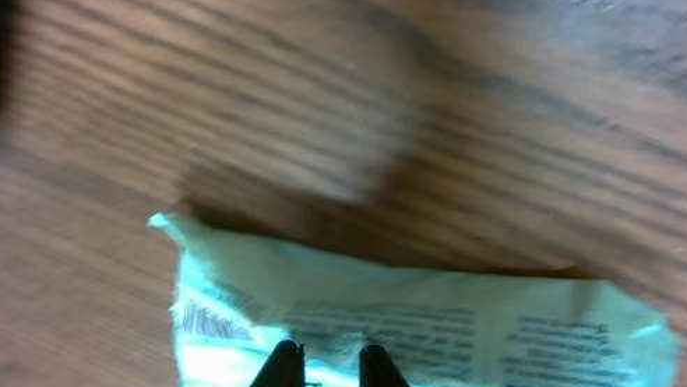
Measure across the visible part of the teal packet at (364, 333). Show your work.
Actual size ≈ 12.3 cm
Edge pixels: (173, 333), (673, 333)
Size in pixels = 673 − 173 = 500 px
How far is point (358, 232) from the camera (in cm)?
11.9
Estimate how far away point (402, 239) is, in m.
0.117
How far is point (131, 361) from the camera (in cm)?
15.6
